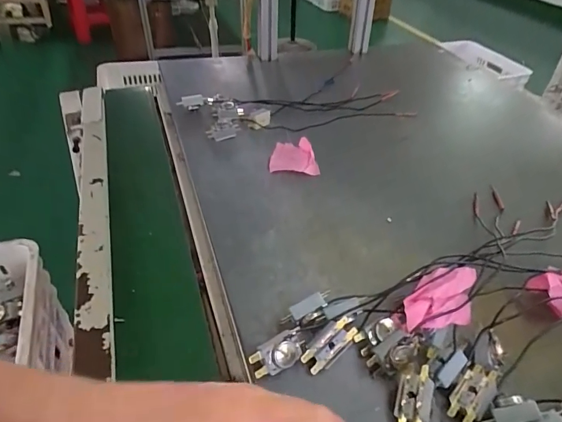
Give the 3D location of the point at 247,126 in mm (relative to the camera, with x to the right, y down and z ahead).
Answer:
(-60, -151, 725)

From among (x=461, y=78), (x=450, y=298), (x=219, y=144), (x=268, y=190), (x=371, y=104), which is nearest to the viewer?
(x=450, y=298)

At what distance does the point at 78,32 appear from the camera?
75.12 inches

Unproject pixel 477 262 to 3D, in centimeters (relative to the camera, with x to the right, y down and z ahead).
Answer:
(22.0, 5.7, 44.2)

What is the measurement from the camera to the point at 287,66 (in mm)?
1060

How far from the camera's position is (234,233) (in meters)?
0.528

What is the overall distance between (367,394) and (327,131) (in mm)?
495

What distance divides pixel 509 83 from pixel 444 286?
57.74 inches

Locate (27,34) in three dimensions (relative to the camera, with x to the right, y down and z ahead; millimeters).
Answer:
(-1282, -894, 2100)

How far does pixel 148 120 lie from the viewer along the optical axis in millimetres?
797

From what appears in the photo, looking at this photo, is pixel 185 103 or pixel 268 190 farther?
pixel 185 103

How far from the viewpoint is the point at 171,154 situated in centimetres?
70.9

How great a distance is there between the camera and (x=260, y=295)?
45.2 cm

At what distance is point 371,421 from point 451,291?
0.151m

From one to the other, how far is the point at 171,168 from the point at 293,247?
28.7 cm

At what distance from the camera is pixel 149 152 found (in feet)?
2.374

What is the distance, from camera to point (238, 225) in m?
0.539

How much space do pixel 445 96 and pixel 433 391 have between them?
1109 millimetres

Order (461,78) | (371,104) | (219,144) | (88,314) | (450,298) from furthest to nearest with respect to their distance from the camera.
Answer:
(461,78) > (371,104) > (219,144) > (88,314) > (450,298)

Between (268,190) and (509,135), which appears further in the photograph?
(509,135)

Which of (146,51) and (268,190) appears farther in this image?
(146,51)

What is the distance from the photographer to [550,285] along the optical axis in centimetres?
43.5

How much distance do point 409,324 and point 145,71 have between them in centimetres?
105.9
